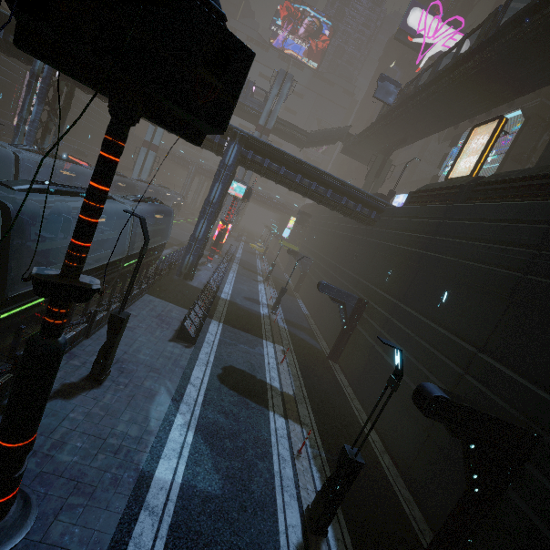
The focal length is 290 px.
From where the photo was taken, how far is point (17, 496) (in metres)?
5.70

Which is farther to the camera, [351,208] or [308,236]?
[308,236]

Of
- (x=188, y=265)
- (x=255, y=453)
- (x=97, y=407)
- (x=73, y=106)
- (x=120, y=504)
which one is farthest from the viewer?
(x=73, y=106)

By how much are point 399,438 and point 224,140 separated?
21157mm

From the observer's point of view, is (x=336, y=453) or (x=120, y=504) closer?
(x=120, y=504)

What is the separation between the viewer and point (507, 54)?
1901cm

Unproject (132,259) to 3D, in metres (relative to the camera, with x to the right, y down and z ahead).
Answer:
(-8.58, -0.97, 17.42)

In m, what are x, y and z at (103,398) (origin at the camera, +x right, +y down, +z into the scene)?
(-5.39, 3.86, 9.11)

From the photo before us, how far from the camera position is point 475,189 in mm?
15115

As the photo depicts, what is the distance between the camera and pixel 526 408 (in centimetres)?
865

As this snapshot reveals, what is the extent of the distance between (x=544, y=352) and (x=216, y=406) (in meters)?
10.9

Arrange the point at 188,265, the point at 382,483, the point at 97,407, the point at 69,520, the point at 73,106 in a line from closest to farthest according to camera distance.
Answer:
the point at 69,520 < the point at 97,407 < the point at 382,483 < the point at 188,265 < the point at 73,106

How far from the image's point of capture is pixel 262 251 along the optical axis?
186 ft

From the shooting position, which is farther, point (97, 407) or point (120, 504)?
point (97, 407)

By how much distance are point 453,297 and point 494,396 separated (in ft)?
15.5

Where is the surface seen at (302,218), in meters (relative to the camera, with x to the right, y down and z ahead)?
(4.48, -9.16, 47.45)

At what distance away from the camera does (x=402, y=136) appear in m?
36.2

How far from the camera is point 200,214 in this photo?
73.5 ft

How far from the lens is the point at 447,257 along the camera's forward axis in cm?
1445

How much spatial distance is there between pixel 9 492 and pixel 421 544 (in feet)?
36.4

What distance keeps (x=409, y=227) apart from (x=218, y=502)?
17.6 meters

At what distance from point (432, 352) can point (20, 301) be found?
15502 millimetres

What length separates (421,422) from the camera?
12.2 meters
